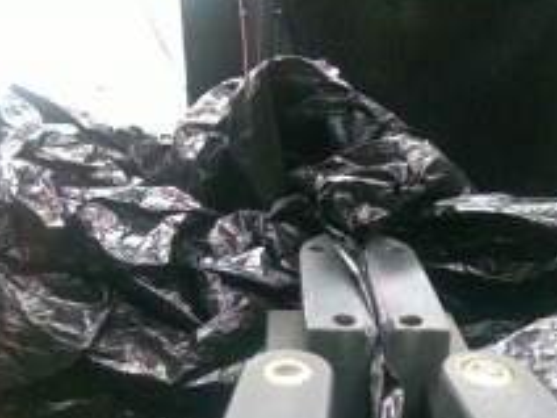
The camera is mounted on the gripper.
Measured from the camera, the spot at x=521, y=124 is 43.6 inches away.
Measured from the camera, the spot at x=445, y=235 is 4.8 inches away.
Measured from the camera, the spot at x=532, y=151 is 43.3 inches away.
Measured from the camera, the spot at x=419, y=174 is 4.7 inches away.
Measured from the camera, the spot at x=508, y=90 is 43.9 inches away.
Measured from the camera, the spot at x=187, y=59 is 61.8 inches away.
